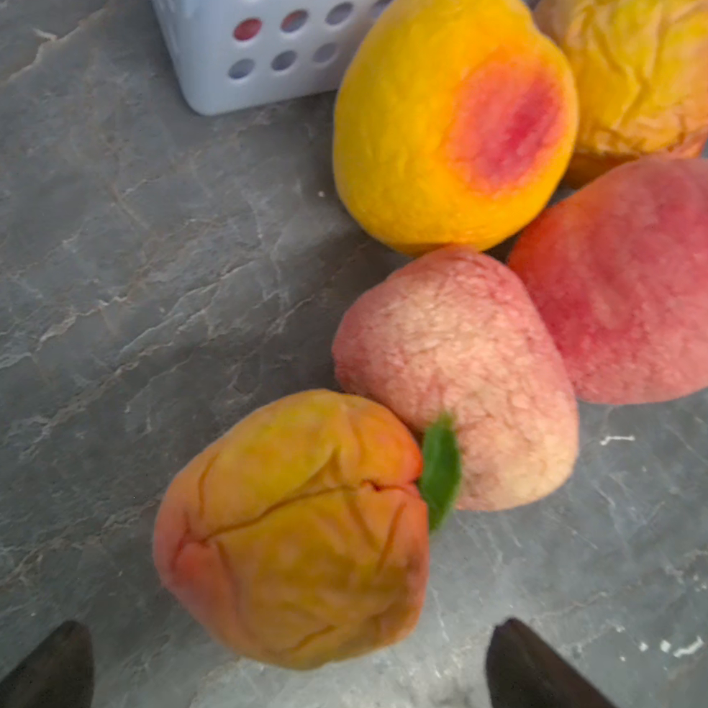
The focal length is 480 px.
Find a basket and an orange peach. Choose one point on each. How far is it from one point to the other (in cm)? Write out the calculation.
Basket: at (265, 1), depth ≈ 13.1 cm
Orange peach: at (289, 532), depth ≈ 10.5 cm
Offset in the image plane ≈ 12.7 cm
Depth offset = 13.1 - 10.5 = 2.6 cm
Distance = √(offset in the image plane² + depth offset²) = √(12.7² + 2.6²) = 13.0 cm
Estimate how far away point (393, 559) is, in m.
0.104
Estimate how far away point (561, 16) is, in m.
0.151
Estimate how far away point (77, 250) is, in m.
0.157
